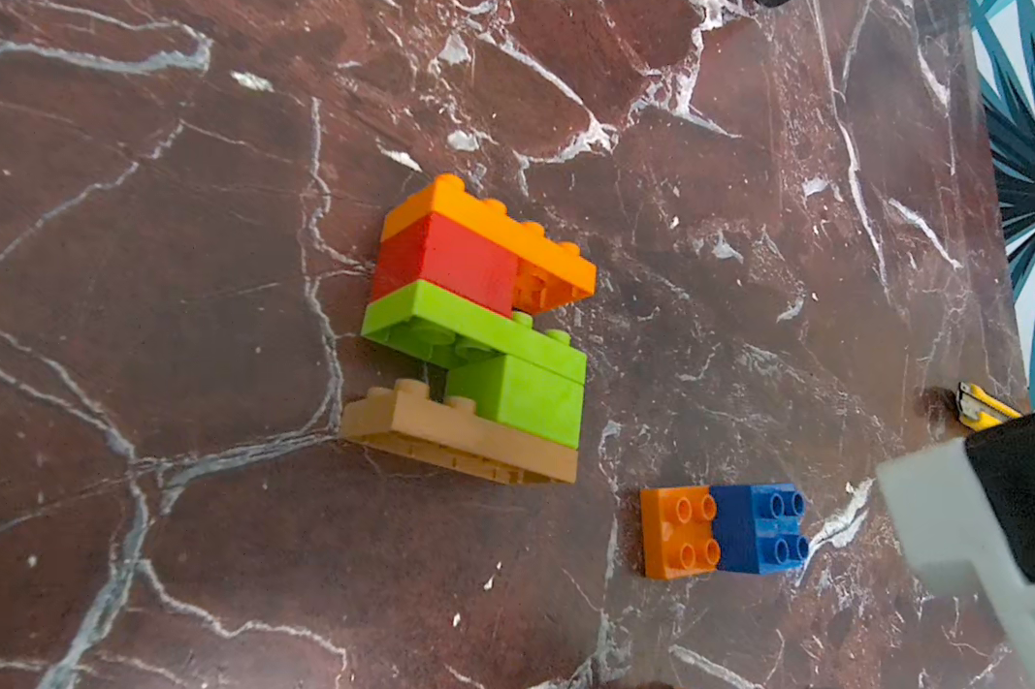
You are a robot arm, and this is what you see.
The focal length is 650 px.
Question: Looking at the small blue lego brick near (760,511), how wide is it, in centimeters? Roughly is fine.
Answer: 4

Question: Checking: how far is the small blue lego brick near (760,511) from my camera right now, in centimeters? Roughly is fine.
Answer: 25

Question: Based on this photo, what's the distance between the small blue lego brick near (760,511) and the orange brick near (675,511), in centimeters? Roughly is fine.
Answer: 4

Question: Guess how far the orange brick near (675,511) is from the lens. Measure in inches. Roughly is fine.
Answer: 10

